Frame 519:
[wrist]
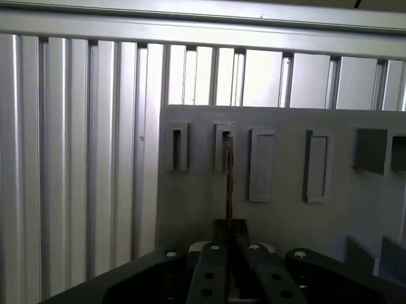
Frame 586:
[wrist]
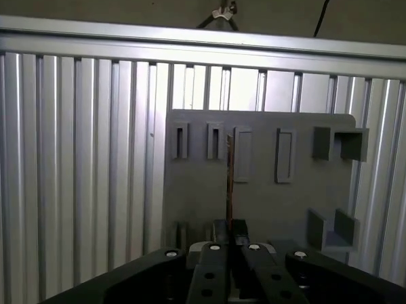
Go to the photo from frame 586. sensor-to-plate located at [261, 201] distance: 29 centimeters
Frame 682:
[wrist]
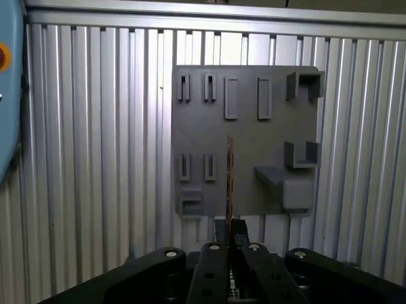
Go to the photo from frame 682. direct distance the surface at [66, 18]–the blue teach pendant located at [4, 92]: 13 centimeters
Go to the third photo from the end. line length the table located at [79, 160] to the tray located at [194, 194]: 10 centimeters
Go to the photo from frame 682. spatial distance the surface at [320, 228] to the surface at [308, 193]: 19 centimeters
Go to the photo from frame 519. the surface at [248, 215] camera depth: 22 centimeters
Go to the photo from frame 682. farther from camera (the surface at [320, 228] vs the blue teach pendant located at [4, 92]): the surface at [320, 228]
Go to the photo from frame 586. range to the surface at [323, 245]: 26 centimeters
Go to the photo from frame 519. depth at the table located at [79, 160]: 23 centimeters
